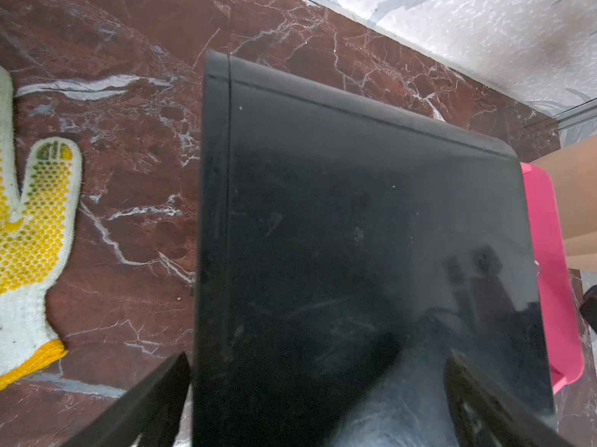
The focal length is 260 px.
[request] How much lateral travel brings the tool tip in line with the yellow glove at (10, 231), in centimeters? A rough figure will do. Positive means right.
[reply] -22
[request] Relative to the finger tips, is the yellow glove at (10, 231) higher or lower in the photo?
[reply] higher
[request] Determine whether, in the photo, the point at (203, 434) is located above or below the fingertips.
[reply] below
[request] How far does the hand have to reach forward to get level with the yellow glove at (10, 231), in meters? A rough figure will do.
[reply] 0.10
